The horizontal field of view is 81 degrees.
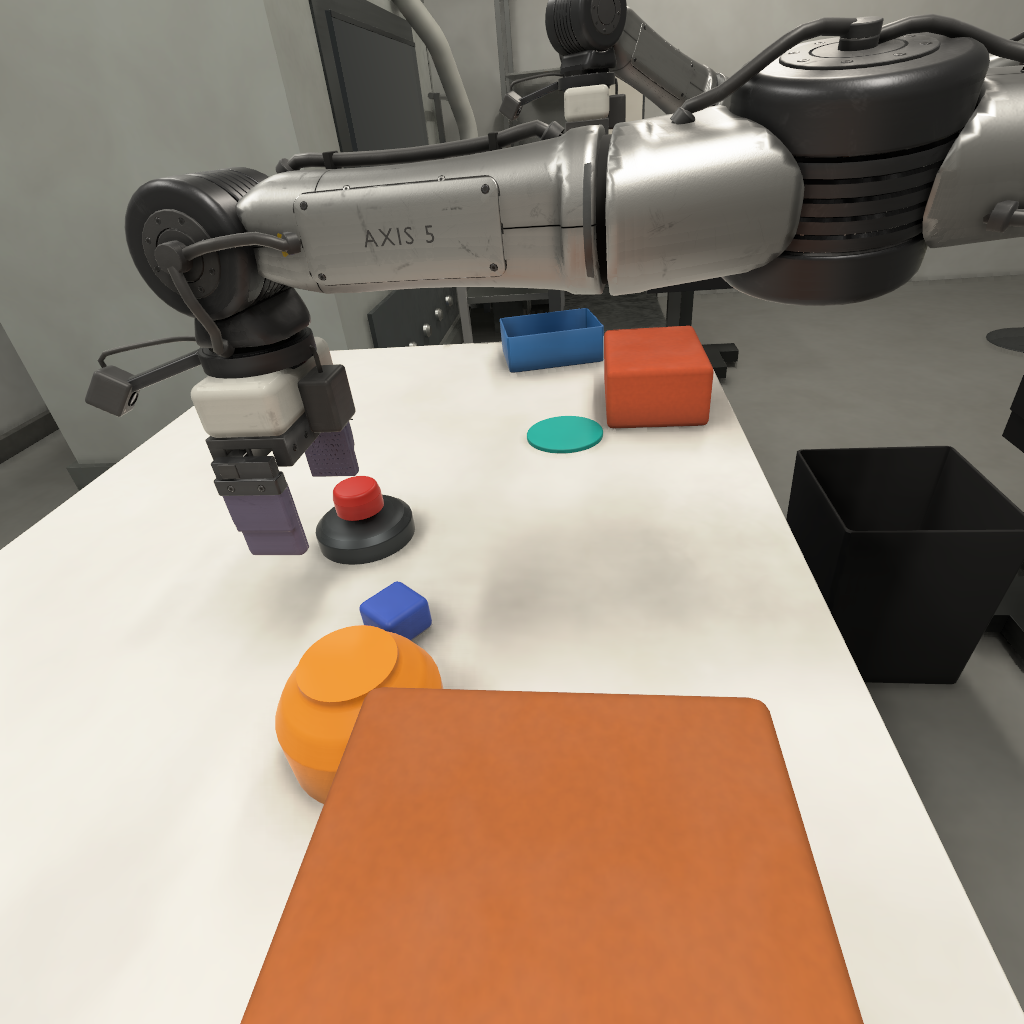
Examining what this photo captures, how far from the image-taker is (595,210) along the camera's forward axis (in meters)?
0.26

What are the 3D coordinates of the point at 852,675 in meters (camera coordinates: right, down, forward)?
(0.243, 0.117, 0.426)

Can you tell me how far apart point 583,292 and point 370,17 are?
2.92m

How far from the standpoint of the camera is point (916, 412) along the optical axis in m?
2.59

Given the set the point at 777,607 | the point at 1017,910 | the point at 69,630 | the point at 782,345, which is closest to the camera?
the point at 777,607

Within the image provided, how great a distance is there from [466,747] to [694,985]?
0.357 ft

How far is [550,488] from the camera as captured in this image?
0.68 meters

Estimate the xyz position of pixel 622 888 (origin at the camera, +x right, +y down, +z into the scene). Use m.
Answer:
(0.036, 0.123, 0.195)

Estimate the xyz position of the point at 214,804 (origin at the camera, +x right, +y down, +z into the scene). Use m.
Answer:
(-0.193, 0.189, 0.386)

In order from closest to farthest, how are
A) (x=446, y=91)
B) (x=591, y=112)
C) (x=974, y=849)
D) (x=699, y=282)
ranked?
(x=591, y=112) < (x=974, y=849) < (x=699, y=282) < (x=446, y=91)

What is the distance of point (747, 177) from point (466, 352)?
88.4 centimetres

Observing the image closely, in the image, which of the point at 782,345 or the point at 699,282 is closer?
the point at 699,282

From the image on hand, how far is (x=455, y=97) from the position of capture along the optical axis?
300.7 centimetres

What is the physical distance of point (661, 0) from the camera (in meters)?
3.55

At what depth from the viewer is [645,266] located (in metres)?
0.27

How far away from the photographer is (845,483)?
1524 mm

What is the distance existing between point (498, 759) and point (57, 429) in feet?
13.11

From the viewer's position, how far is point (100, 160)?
191.8 cm

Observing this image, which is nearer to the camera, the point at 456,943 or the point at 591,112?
the point at 456,943

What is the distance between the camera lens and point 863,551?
1223 mm

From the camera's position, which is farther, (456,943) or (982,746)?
(982,746)

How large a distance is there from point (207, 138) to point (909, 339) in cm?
348.5

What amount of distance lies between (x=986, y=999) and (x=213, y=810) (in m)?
0.42
